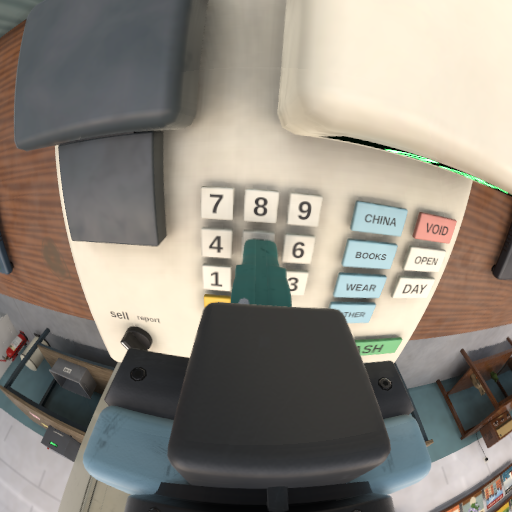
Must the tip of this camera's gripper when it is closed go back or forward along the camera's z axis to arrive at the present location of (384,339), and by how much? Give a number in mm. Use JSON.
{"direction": "forward", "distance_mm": 55}

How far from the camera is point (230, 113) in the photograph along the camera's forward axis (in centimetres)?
13.7

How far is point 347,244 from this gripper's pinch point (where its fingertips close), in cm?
6.6

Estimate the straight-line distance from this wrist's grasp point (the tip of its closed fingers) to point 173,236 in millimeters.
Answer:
68

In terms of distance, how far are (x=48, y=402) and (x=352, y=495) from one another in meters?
3.094

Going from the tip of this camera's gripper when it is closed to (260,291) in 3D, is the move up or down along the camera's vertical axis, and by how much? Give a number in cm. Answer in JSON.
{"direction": "down", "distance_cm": 2.0}

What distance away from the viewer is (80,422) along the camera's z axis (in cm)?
150.0

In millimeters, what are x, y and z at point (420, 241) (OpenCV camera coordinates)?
(144, -13, 176)

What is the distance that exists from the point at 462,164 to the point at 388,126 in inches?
1.60

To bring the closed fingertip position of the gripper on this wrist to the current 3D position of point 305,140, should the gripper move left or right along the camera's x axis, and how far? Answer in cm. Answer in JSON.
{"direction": "right", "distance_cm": 3.0}

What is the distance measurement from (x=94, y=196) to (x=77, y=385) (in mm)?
2574

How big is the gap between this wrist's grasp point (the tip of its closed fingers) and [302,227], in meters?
0.036

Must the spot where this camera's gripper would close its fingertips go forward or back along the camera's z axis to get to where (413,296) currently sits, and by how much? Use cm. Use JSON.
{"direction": "forward", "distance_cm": 2.5}

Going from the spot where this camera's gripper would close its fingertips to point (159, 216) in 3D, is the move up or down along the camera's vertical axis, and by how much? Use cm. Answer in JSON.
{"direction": "up", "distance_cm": 2.4}

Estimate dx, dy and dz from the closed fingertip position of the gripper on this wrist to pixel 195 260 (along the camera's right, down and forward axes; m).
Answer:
(-0.051, 0.007, 0.019)

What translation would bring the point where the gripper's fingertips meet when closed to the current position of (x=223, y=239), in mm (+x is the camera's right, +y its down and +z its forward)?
(-26, -8, 2)

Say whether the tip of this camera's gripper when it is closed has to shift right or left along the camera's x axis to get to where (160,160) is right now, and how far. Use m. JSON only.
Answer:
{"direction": "left", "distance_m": 0.067}

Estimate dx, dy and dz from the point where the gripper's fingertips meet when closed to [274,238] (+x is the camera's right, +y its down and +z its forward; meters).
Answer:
(0.011, -0.009, 0.002)

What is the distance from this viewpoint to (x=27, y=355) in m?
1.423

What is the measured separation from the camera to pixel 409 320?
0.719ft
